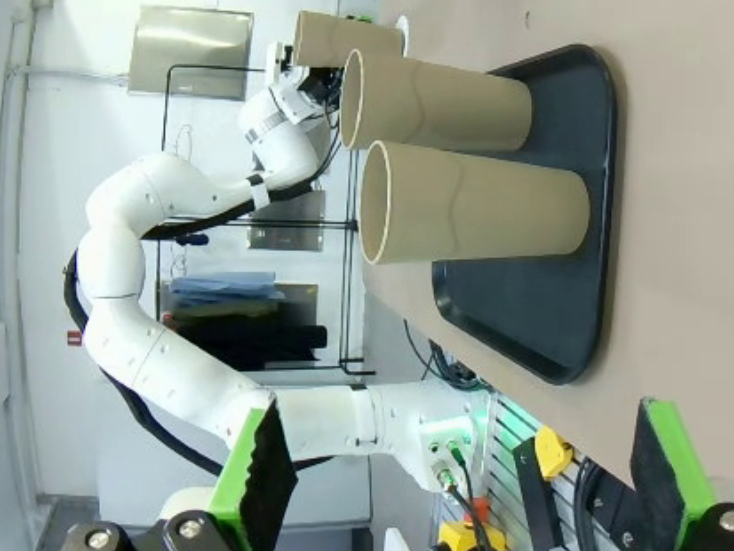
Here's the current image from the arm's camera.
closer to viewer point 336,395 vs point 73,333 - point 336,395
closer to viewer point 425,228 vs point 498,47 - point 425,228
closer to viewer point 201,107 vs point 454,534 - point 454,534
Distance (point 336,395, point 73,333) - 370 cm
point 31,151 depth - 394 cm
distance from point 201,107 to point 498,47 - 382 cm
